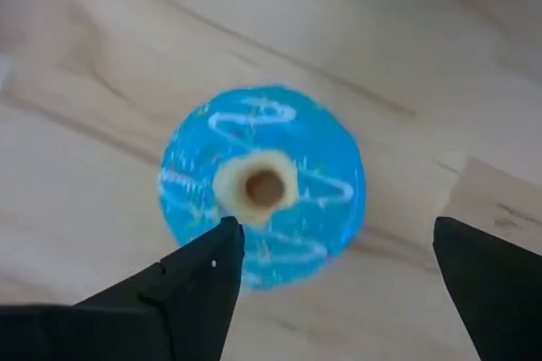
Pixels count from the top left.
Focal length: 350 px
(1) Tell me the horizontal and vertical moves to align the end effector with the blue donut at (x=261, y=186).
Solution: left: 29 mm, then up: 1 mm
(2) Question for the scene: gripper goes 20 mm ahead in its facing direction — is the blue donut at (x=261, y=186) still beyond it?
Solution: yes
